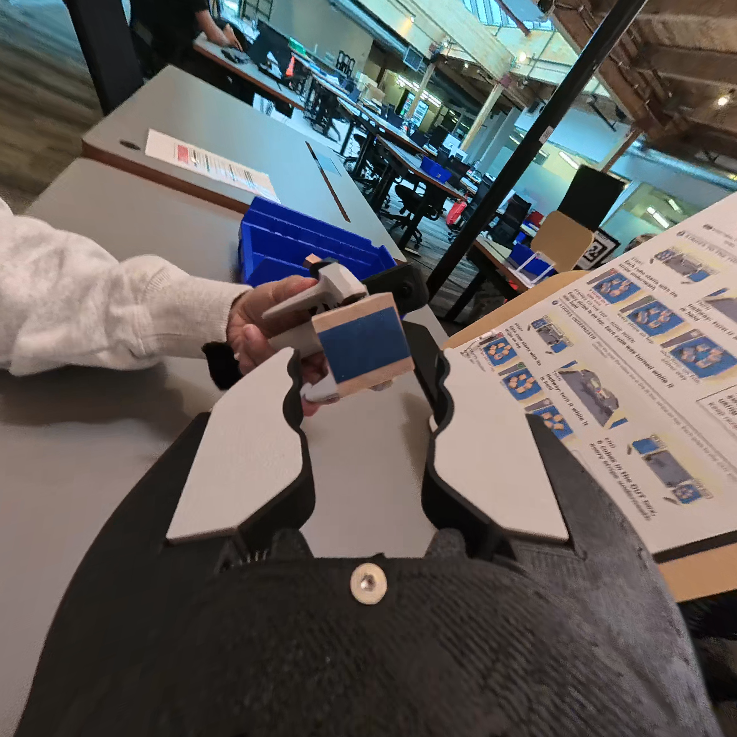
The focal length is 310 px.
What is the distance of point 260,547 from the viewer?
0.220 feet

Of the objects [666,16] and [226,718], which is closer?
[226,718]

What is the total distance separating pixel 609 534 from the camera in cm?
6.1

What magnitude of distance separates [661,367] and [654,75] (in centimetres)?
780.6

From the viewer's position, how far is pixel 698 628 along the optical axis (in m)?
1.250

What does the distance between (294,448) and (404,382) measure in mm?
481

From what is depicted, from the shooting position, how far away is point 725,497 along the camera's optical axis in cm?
24.3

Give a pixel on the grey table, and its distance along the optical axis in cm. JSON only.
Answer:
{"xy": [119, 418], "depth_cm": 29.5}

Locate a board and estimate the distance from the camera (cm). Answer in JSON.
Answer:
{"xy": [598, 359], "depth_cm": 34.1}

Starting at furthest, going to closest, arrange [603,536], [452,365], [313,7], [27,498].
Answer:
1. [313,7]
2. [27,498]
3. [452,365]
4. [603,536]

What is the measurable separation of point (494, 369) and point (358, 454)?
0.209 meters

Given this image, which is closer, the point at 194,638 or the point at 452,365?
the point at 194,638

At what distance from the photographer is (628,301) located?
0.351 meters

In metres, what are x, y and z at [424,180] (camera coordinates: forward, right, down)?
(3.238, 0.589, -1.963)

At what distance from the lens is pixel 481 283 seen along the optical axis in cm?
254.0

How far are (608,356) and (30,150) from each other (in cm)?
280.6

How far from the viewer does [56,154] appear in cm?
179.4

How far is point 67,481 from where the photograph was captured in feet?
0.809

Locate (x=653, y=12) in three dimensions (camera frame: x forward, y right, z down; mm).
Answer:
(3707, 3422, -4273)
